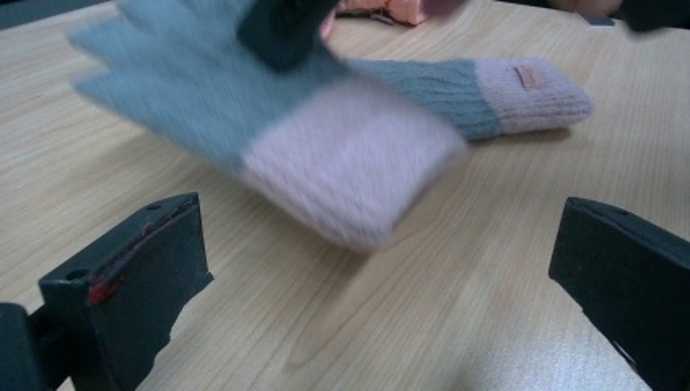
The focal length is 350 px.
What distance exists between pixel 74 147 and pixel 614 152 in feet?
1.04

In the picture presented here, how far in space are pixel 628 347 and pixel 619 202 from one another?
13.0cm

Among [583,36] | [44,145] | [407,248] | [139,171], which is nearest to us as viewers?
[407,248]

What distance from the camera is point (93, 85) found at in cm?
13.5

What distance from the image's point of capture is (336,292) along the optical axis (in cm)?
13.9

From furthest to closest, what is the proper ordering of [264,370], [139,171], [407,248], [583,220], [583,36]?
[583,36]
[139,171]
[407,248]
[264,370]
[583,220]

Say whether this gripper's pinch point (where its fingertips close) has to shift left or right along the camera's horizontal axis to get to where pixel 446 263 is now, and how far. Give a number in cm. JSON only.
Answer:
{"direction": "right", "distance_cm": 3.3}

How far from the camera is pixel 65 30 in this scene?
1.195ft

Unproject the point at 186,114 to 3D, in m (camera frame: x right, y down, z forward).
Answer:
(-0.057, -0.029, 0.127)

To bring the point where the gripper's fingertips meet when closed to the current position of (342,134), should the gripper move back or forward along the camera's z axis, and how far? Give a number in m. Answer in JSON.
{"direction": "forward", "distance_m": 0.019}

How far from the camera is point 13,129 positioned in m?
0.23

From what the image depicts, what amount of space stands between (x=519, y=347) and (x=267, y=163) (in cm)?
10.8

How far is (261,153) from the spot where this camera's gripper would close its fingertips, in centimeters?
4.5

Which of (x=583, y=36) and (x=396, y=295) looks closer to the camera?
(x=396, y=295)

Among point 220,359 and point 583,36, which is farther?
point 583,36

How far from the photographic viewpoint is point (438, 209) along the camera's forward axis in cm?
16.9

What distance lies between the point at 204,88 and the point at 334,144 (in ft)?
0.18

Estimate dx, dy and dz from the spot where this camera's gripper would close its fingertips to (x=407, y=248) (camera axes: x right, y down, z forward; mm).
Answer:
(17, 15, 40)

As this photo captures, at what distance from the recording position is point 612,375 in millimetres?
114

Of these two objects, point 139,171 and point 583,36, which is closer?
point 139,171

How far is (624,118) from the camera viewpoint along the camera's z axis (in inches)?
8.72

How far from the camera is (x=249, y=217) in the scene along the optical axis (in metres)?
0.17

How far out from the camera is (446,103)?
0.22 meters

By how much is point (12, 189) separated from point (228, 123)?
5.90 inches

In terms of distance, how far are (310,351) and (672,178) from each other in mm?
200

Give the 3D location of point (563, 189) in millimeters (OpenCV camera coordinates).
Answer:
(110, -3, 176)

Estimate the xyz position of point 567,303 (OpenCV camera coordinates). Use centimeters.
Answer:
(8.4, 4.1, 13.3)
